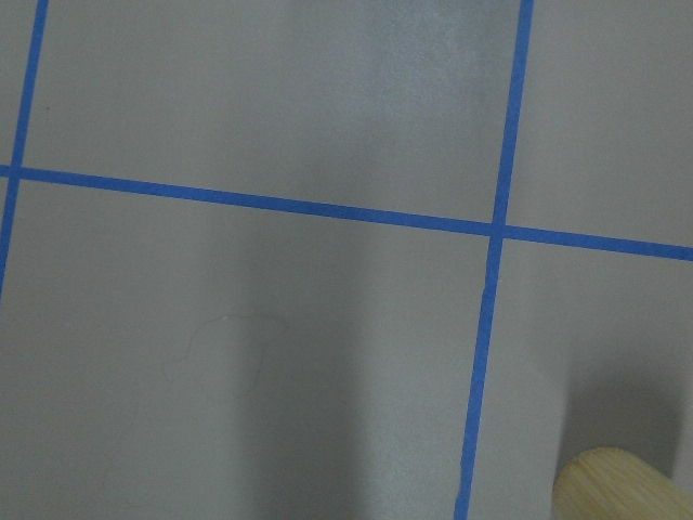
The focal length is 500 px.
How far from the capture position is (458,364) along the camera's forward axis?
0.382 m

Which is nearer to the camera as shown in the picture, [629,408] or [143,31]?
[629,408]

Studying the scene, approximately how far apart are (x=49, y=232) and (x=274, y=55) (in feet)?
0.769

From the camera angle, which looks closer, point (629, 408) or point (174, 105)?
point (629, 408)

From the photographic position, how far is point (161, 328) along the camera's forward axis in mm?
403

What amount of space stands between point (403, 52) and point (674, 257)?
25.6 cm

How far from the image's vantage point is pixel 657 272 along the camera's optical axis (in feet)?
1.219

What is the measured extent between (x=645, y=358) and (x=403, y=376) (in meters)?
0.180

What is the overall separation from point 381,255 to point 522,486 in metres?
0.204

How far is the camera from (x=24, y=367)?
0.411 metres

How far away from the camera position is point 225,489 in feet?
1.296

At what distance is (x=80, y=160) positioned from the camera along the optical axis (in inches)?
16.20

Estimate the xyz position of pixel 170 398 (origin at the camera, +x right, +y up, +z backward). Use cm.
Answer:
(-14.2, -11.2, -40.1)

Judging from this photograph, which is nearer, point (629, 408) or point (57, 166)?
point (629, 408)

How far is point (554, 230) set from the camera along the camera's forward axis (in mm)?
379

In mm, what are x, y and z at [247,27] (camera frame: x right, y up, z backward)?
(-81, 186, -403)

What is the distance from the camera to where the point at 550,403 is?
0.376 meters

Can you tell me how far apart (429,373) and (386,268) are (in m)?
0.087

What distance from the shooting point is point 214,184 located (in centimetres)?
40.2

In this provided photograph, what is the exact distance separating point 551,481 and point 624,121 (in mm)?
276

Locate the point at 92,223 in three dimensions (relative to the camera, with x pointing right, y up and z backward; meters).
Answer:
(-0.209, 0.028, -0.409)
